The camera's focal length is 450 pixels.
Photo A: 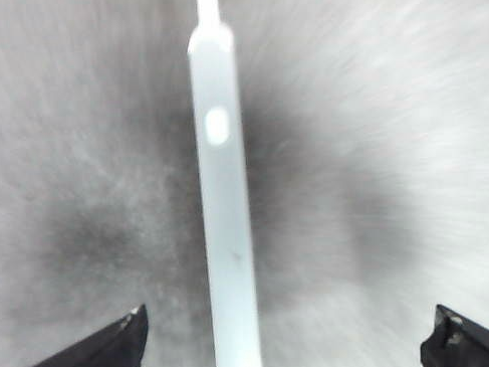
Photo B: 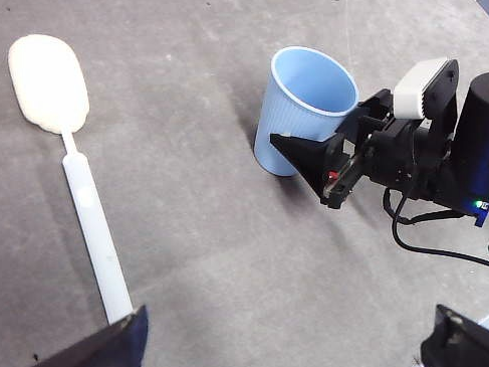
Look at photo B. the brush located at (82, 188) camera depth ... 36.7 centimetres
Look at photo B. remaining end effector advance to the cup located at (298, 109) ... 28.6 centimetres
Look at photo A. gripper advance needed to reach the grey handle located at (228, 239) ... 6.1 centimetres
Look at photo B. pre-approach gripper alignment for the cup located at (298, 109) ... 0.7 centimetres right, then 3.2 centimetres up
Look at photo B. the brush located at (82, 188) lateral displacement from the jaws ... 16.6 centimetres left
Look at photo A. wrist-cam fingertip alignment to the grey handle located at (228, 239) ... 2.6 centimetres left, then 0.2 centimetres up
